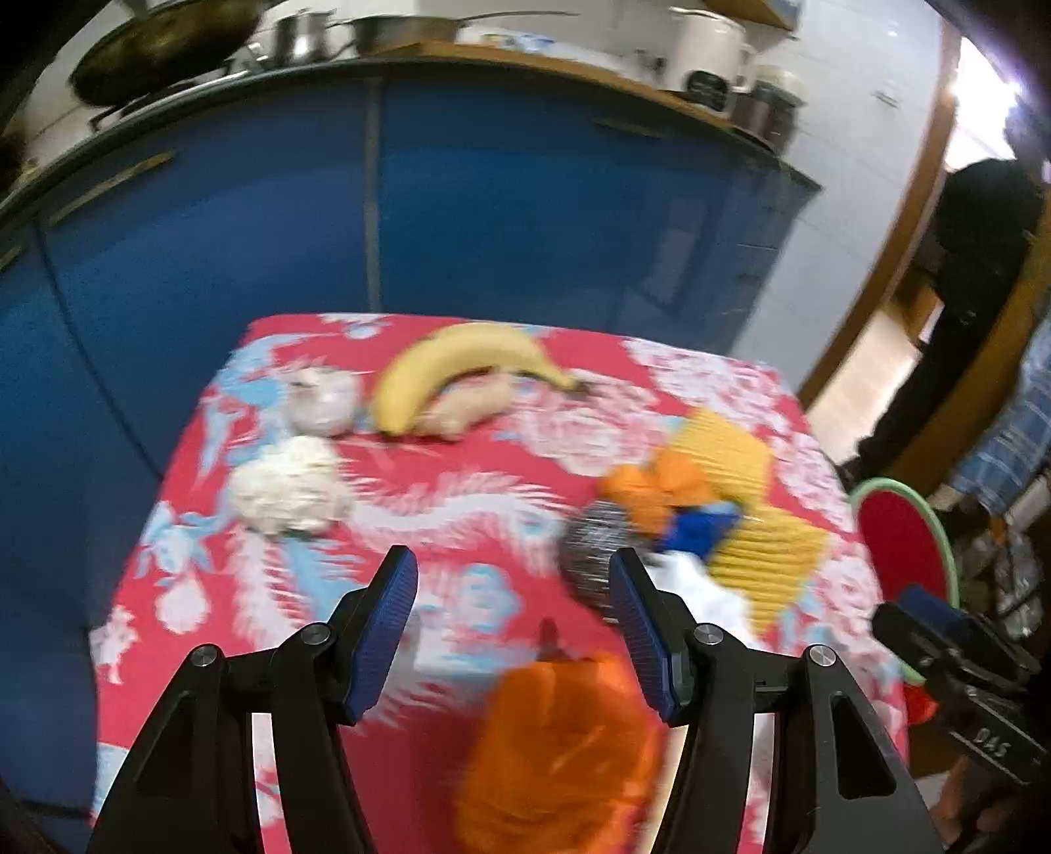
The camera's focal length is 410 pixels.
Query: Copying the photo's arrangement of the dark striped ball and the garlic bulb onto a shelf, which side would the dark striped ball occupy, left or right?
Result: right
Query: Approaching the dark striped ball to sweep it over to the garlic bulb: come at it from the left or right, in camera terms?
Result: right
Query: In a depth visualization where nearer surfaces are drawn brighter, which would appear darker, the banana or the dark striped ball?
Result: the banana
Query: Would the banana need a longer hook than the dark striped ball to pull it in to the camera?
Result: yes
